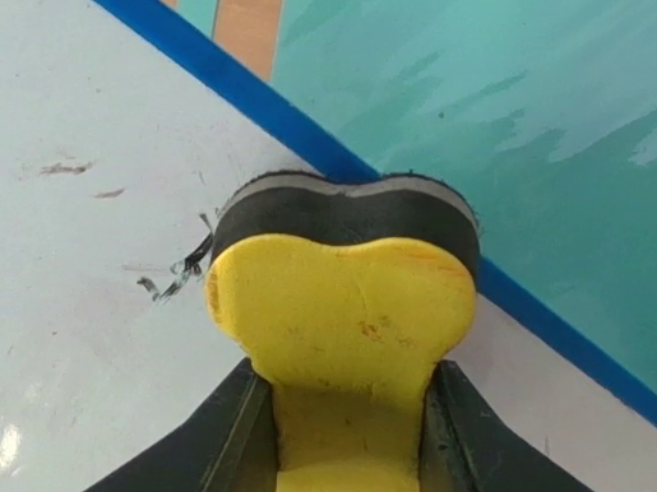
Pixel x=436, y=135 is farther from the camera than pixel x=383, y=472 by 14 cm.
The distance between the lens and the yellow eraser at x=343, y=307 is 11 cm.
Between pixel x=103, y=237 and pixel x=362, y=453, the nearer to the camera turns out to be pixel x=362, y=453.
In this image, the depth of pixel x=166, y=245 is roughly 15 cm.
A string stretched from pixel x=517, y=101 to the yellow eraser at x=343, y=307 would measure 17 cm.
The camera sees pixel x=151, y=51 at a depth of 15 cm.
